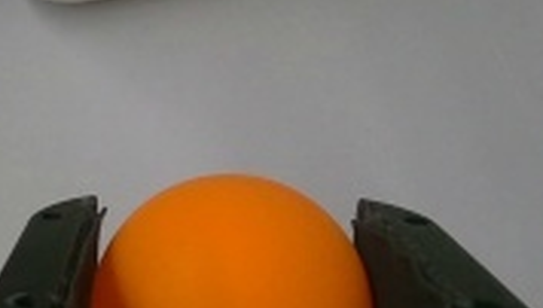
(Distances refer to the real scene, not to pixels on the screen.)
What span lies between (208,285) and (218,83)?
0.13 m

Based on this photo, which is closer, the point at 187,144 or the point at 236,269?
the point at 236,269

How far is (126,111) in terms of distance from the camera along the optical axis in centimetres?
20.0

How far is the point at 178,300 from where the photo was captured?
79 mm

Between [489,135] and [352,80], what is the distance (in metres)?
0.04

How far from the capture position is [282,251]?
0.272 ft

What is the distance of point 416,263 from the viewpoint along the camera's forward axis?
0.08 metres

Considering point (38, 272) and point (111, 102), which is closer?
point (38, 272)

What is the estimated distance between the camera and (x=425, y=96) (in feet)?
0.67

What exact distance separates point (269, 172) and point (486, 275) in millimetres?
112

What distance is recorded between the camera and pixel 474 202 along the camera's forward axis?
0.19 m

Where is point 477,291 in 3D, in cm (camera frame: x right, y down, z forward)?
(2.2, 1.5, 7.8)

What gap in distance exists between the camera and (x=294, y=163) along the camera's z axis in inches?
7.57

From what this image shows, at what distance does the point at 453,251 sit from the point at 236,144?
0.11 meters

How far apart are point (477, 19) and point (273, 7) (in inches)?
2.42

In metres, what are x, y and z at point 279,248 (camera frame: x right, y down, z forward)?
(0.001, 0.012, 0.083)

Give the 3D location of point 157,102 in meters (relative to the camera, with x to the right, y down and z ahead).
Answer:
(-0.035, -0.016, 0.202)

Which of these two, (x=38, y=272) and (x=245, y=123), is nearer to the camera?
(x=38, y=272)

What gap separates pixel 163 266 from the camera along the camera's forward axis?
0.08m

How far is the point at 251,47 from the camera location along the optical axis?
8.35 inches

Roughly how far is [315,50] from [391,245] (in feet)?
0.42
